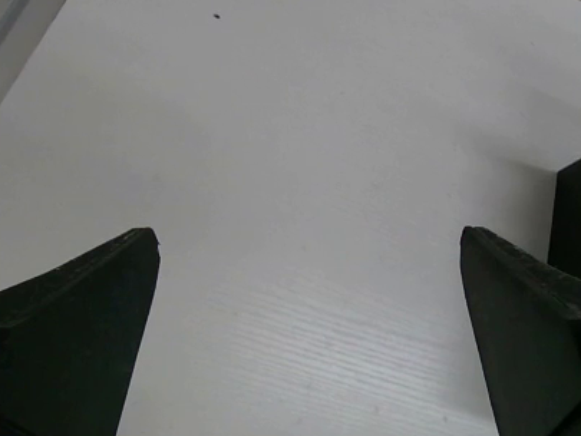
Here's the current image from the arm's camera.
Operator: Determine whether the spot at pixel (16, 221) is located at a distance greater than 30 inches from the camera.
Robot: nope
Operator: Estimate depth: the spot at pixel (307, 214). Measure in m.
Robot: about 0.383 metres
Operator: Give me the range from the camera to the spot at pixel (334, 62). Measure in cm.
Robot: about 43.0 centimetres
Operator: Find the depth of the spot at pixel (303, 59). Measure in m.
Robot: about 0.422 metres
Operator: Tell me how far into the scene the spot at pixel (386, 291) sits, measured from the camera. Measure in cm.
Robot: about 38.2 centimetres
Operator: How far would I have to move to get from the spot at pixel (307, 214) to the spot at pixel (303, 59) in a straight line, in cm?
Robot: about 12.5 centimetres
